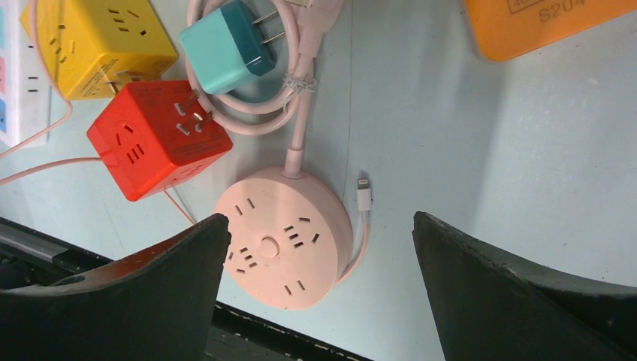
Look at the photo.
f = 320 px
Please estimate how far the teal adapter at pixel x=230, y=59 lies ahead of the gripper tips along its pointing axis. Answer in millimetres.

About 93 mm

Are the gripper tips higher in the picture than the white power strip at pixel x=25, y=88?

No

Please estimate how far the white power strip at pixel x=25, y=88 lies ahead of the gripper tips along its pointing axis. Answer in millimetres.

About 168 mm

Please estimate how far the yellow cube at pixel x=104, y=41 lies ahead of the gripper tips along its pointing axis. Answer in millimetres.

About 105 mm

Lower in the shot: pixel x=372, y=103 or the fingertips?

The fingertips

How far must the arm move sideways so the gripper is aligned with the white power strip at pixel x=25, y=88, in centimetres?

Left 26.9 cm

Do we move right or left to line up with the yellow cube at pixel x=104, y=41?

Left

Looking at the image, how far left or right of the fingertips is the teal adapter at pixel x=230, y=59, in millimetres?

Left 52 mm

